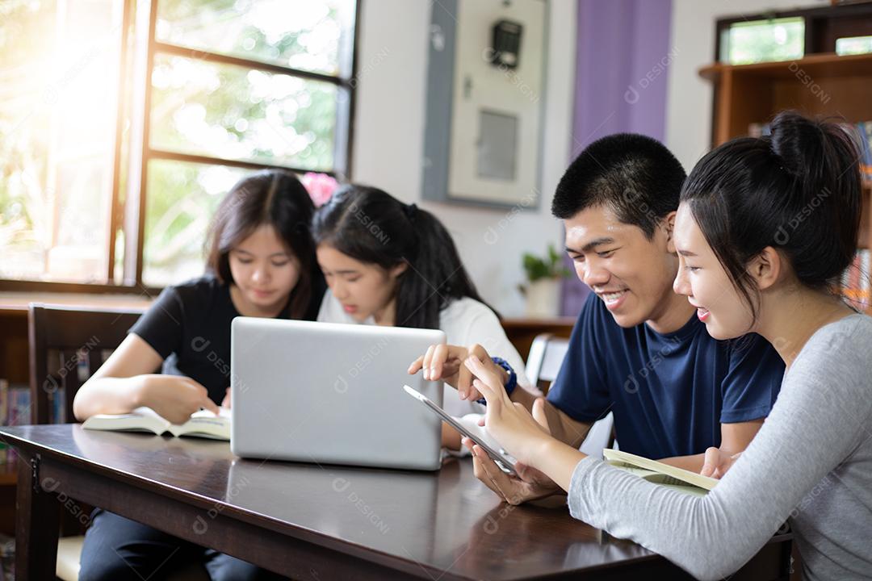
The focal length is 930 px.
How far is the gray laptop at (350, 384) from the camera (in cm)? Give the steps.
Endpoints: (231, 386), (442, 401)
Physical size ≈ 31.7 cm
Size in the image = √((442 − 231)² + (401 − 386)²) = 212 px
Depth = focal length × physical size / size in the image = 930 × 31.7 / 212 = 139.1 cm
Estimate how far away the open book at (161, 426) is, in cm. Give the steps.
Endpoints: (89, 417), (231, 429)
Physical size ≈ 25.1 cm
Size in the image = √((231 − 89)² + (429 − 417)²) = 143 px
Depth = focal length × physical size / size in the image = 930 × 25.1 / 143 = 163.2 cm
